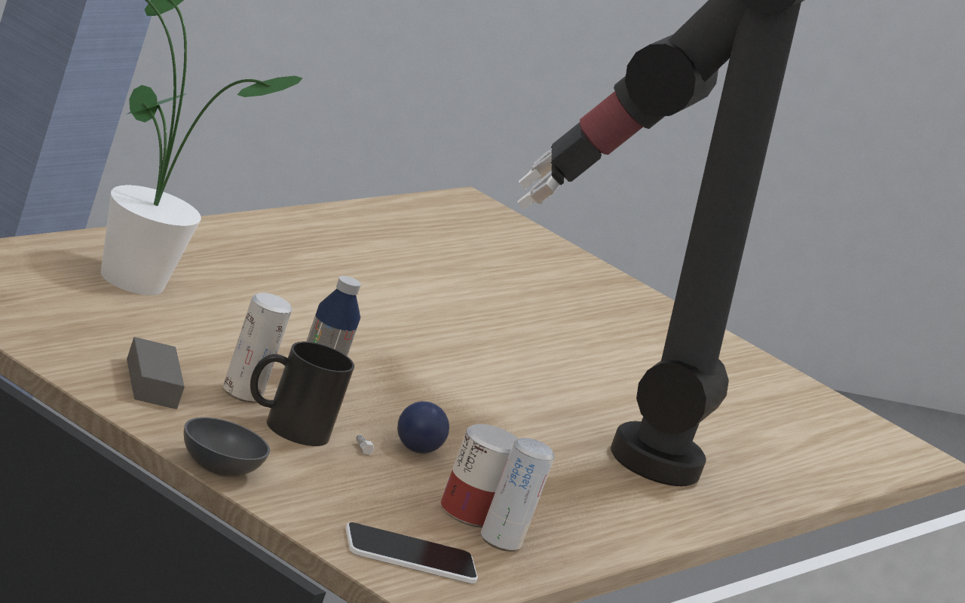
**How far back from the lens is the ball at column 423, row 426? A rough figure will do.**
That's 4.2 m.

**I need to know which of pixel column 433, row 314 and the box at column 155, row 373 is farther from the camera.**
Pixel column 433, row 314 is the farther one.

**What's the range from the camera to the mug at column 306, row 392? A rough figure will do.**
Close to 4.1 m.

